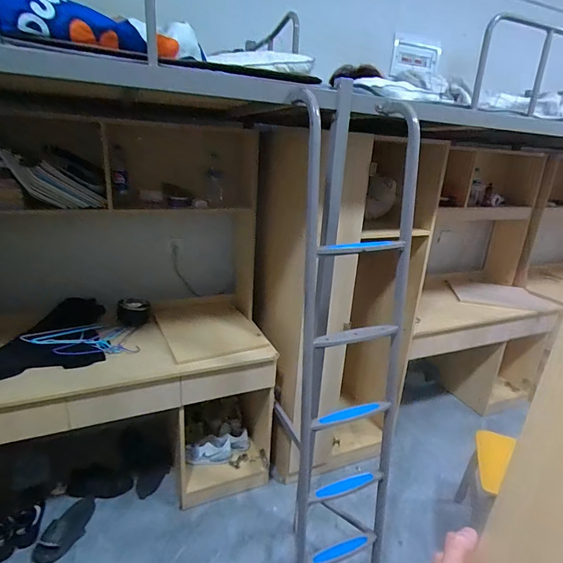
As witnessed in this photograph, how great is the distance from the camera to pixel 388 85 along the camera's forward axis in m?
1.334

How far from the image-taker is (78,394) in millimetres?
1338

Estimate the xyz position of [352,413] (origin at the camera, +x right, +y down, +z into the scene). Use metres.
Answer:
(0.220, 0.410, 1.180)

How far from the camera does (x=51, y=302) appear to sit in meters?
1.597

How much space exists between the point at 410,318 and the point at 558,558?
1531mm

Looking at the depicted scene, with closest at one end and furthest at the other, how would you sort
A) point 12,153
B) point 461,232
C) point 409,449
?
point 12,153 → point 409,449 → point 461,232

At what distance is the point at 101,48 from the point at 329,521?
1844 millimetres

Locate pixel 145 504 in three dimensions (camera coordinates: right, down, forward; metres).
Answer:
(-0.604, 0.986, 1.679)

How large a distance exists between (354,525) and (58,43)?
1.876m

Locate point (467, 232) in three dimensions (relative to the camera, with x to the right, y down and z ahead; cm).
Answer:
(120.2, -31.7, 245.4)

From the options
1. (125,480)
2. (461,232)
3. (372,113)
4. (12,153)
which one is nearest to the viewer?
(372,113)

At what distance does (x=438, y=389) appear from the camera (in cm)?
255.4

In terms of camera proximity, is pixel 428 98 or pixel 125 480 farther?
pixel 125 480

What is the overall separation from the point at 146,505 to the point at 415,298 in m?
1.517

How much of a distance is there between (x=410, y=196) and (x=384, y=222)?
819mm

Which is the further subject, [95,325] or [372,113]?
[95,325]

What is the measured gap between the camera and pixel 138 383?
142.0 cm

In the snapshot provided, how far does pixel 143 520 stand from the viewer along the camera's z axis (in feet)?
5.214

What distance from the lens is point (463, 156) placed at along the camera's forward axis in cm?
192.0

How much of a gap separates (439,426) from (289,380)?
2.696 feet

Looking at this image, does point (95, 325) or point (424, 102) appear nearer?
point (424, 102)

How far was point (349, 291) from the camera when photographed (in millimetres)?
1590

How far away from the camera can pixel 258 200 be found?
65.91 inches
